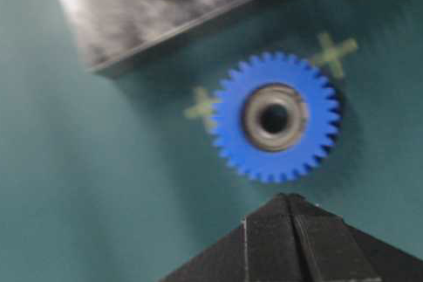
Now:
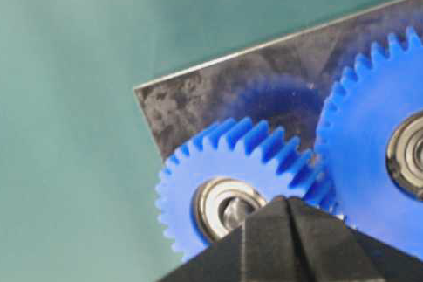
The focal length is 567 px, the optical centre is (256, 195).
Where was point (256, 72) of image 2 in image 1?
out of view
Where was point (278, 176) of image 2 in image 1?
out of view
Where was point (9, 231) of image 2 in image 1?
out of view
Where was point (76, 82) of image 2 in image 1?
out of view
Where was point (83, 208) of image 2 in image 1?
out of view
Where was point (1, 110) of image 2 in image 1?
out of view
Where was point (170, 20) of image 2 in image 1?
out of view
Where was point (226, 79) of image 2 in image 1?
out of view
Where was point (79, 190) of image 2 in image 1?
out of view
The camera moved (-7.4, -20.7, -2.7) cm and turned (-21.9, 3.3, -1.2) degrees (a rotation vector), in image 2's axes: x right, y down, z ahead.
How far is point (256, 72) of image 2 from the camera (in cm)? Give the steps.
Same point in image 1: out of view, so can't triangulate
Depth ≈ 20.8 cm
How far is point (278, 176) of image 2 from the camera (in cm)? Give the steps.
Same point in image 1: out of view, so can't triangulate
Depth ≈ 17.9 cm
